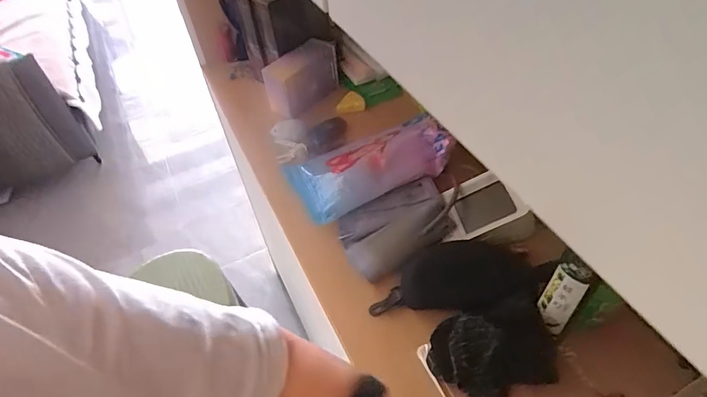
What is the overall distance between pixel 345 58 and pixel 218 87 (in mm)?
338

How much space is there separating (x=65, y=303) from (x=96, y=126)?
7.187ft

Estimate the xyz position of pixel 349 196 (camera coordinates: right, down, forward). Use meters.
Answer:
(-0.005, -0.003, 0.637)

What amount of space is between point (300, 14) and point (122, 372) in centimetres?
72.0

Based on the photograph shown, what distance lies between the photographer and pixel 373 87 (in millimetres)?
835

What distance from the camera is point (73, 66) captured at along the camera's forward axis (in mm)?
2280

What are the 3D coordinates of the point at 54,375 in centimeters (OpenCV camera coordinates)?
(-12.5, 7.4, 18.3)

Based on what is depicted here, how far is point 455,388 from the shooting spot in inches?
18.49

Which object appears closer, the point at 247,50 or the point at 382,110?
the point at 382,110

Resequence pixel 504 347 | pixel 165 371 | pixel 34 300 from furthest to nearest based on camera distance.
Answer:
pixel 504 347, pixel 165 371, pixel 34 300

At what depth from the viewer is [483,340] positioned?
0.465 meters

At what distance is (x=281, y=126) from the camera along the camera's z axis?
793 mm

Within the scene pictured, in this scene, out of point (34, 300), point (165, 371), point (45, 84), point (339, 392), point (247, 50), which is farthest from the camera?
point (45, 84)

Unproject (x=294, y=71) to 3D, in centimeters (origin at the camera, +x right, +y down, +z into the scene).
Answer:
(-10.4, -22.7, 78.1)

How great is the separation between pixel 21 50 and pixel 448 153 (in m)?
2.551

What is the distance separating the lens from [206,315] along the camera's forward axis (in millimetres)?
272

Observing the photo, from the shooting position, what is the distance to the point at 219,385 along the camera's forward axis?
0.844 ft

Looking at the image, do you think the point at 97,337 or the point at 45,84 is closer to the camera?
the point at 97,337

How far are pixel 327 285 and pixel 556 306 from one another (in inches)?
23.36

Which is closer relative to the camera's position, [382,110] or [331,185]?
[331,185]

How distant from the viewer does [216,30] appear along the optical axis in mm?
980

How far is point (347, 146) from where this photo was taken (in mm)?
732

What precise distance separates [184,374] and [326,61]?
69.4 cm
